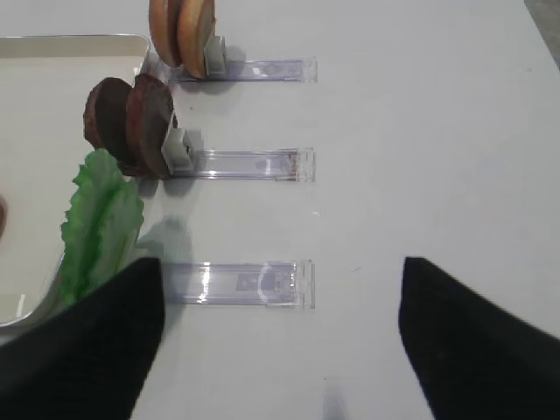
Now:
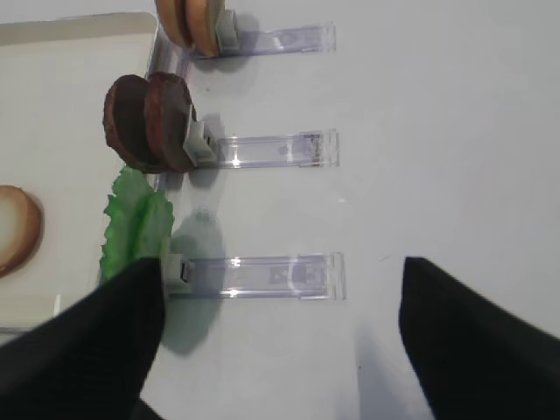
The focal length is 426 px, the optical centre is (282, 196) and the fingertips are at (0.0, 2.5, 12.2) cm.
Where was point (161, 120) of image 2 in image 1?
[142, 115]
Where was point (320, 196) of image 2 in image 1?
[295, 208]
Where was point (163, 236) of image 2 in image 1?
[129, 230]
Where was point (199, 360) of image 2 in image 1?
[161, 365]
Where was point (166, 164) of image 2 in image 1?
[142, 163]
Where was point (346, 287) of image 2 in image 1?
[314, 296]
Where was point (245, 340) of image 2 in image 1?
[207, 347]
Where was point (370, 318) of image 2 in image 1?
[340, 327]
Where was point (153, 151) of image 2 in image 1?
[130, 147]
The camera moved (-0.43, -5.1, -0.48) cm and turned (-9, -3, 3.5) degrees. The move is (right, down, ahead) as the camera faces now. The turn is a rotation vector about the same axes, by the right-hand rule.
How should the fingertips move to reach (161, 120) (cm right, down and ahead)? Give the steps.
Match in image 1: (142, 115)
Lens distortion: small
Without the rotation = (142, 115) rotated by (9, 3, -3.5) degrees = (154, 53)
Disparity in y = 53 - 120 = -67 px
Pixels from centre = 53 - 196 = -143 px
Depth = (focal length × move down - pixels from centre × move ahead) / disparity = (426 × (-5.1) - (-143) × (-0.48)) / (-67) = (-2172.6 - 68.64) / (-67) = -2241.24 / (-67) = 33.5 cm
Right of the camera = (x - centre x) × depth / focal length = (161 - 282) × 33.5 / 426 = -9.5 cm
Down from the camera = (y - centre y) × depth / focal length = (120 - 196) × 33.5 / 426 = -6.0 cm
From the fingertips = (right, down, depth) - fingertips = (-9.5, -6.0, 33.5) - (0.0, 2.5, 12.2) = (-9.5, -8.5, 21.3) cm
Would the fingertips close on that exact spot? no
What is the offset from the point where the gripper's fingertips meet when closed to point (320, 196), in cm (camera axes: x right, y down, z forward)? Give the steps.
Match in image 1: (295, 208)
Lens distortion: small
Without the rotation = (295, 208) rotated by (9, 3, -3.5) degrees = (316, 139)
Disparity in y = 139 - 196 = -57 px
Pixels from centre = 139 - 196 = -57 px
Depth = (focal length × move down - pixels from centre × move ahead) / disparity = (426 × (-5.1) - (-57) × (-0.48)) / (-57) = (-2172.6 - 27.36) / (-57) = -2199.96 / (-57) = 38.6 cm
Right of the camera = (x - centre x) × depth / focal length = (320 - 282) × 38.6 / 426 = 3.4 cm
Down from the camera = (y - centre y) × depth / focal length = (196 - 196) × 38.6 / 426 = 0.0 cm
From the fingertips = (right, down, depth) - fingertips = (3.4, 0.0, 38.6) - (0.0, 2.5, 12.2) = (3.4, -2.5, 26.4) cm
Would the fingertips close on that exact spot? no
